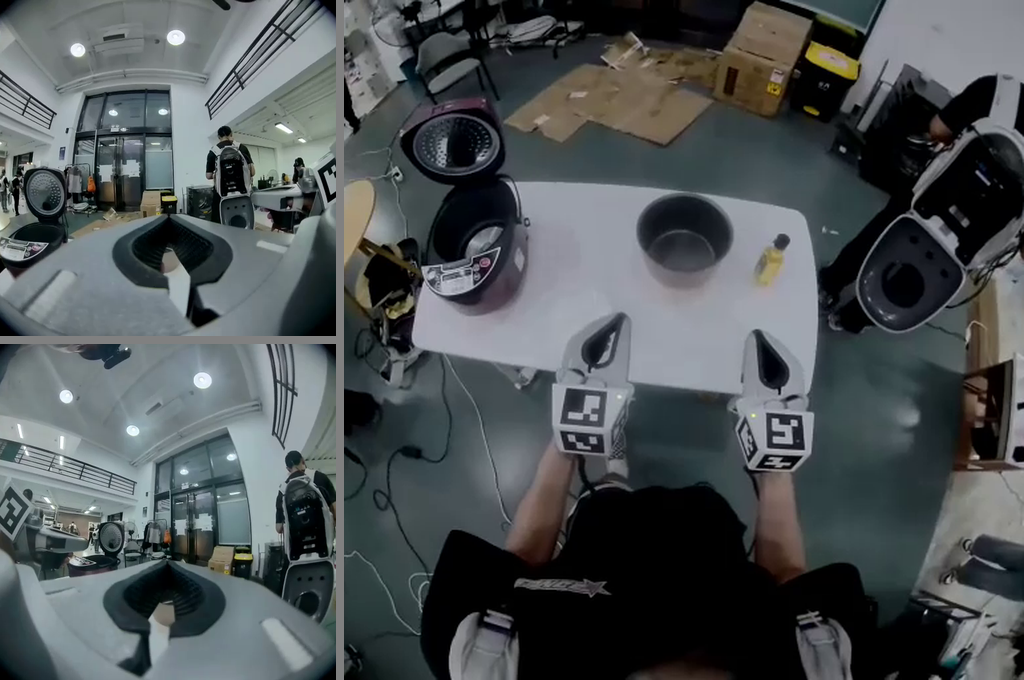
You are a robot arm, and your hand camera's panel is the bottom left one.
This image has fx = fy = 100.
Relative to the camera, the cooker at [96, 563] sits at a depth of 46 cm.
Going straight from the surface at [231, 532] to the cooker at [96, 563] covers 290 cm.
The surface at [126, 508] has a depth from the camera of 519 cm.
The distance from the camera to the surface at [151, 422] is 296 cm.
